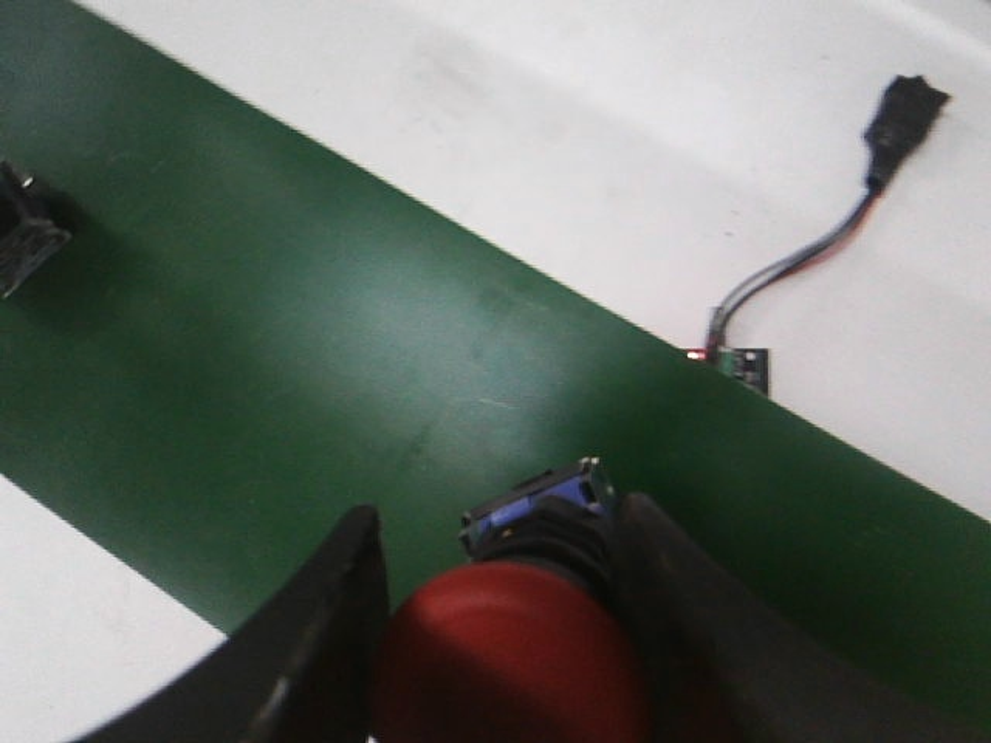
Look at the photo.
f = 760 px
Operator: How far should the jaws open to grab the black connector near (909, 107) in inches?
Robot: The black connector near (909, 107): about 0.7 inches.
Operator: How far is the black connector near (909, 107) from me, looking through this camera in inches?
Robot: Its depth is about 10.8 inches.
